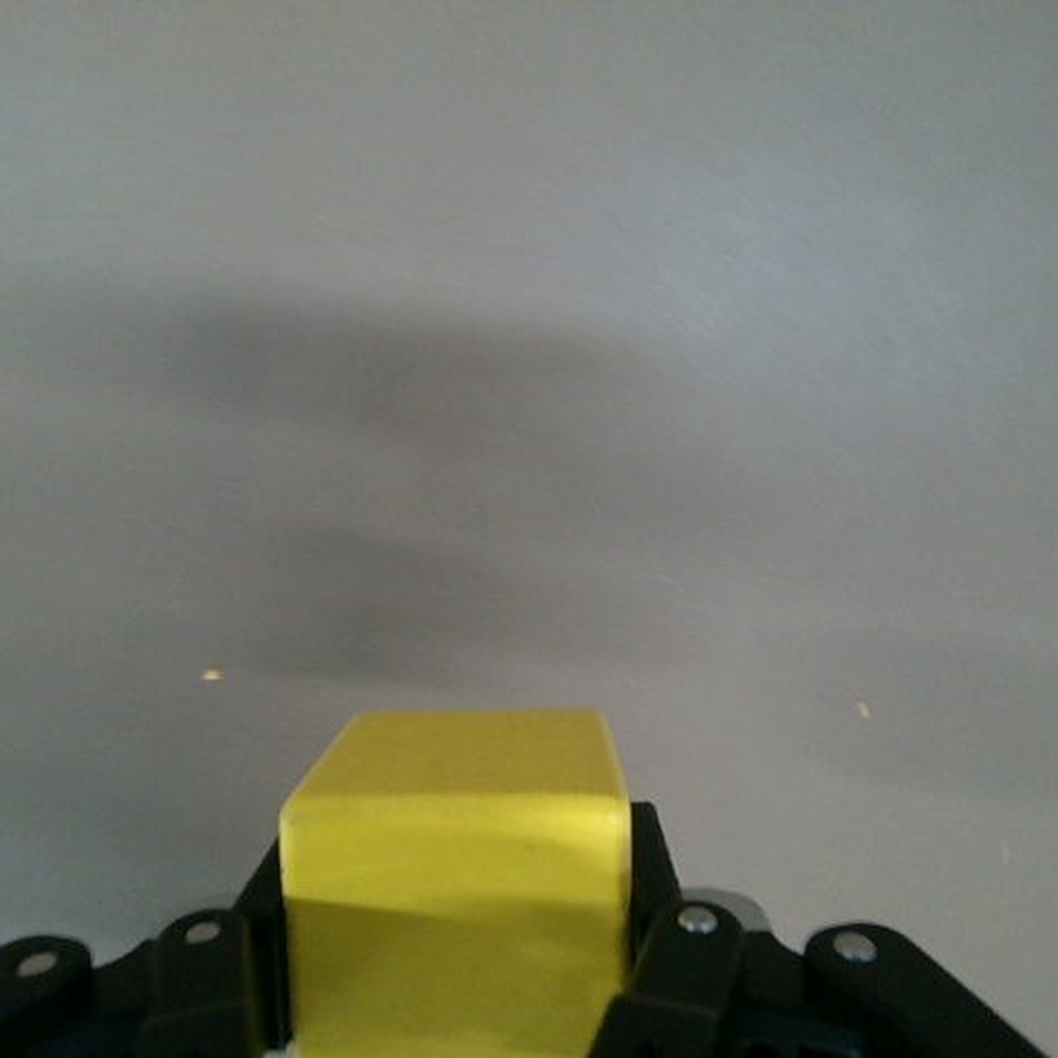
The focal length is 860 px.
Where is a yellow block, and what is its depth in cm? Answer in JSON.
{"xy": [459, 843], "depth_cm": 11.7}
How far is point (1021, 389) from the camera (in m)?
0.277
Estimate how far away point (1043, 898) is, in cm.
32.2
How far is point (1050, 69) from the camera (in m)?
0.253
